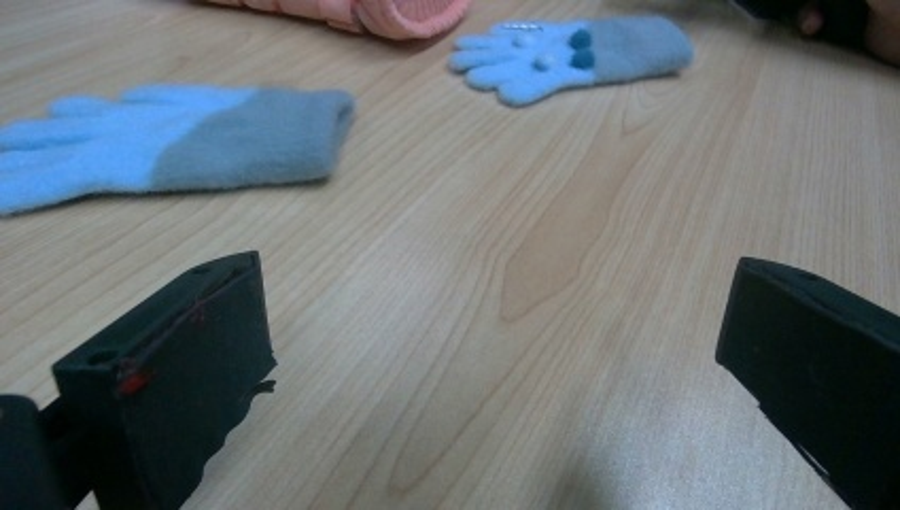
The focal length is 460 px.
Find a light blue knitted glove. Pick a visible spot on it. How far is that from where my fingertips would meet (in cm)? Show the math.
Where the fingertips would meet: at (489, 286), depth: about 11.4 cm
Light blue knitted glove: at (533, 58), depth: about 25.3 cm
Ahead = object depth - fingertip depth = 25.3 - 11.4 = 13.9 cm
Right of the fingertips: about 3.6 cm
Down from the fingertips: about -11.6 cm
Straight-line distance = sqrt(ahead^2 + right^2 + down^2) = sqrt(13.9^2 + 3.6^2 + (-11.6)^2) = 18.5 cm
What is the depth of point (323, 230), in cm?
16.6
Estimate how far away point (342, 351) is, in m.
0.134
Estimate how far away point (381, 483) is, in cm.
11.0
